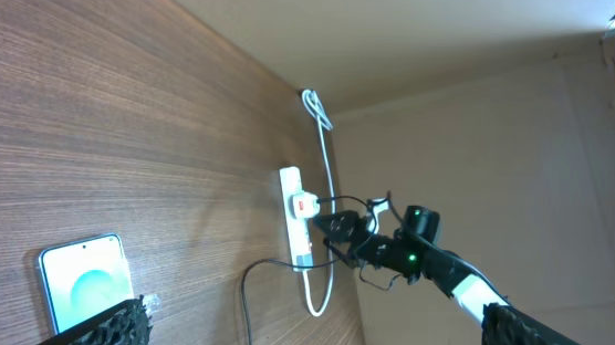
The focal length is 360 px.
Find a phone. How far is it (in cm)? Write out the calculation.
Position in the image: (84, 269)
Edges: (46, 292), (129, 272)
Apparent span = sqrt((129 - 46)^2 + (292 - 272)^2) = 85 px
Physical span: about 6.8 cm
Distance from the camera = focal length * physical span / apparent span = 360 * 6.8 / 85 = 28.8 cm
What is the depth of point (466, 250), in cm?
98.2
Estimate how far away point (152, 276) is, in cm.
36.7
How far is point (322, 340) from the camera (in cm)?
75.1
